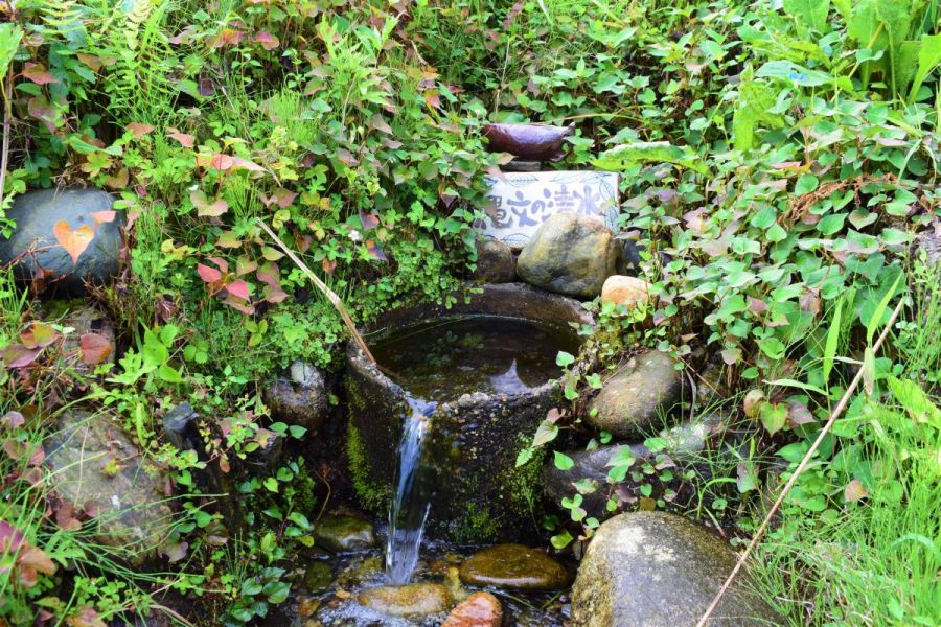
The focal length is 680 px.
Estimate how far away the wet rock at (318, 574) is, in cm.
333.9
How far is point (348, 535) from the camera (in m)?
3.54
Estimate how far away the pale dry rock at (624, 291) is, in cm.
352.5
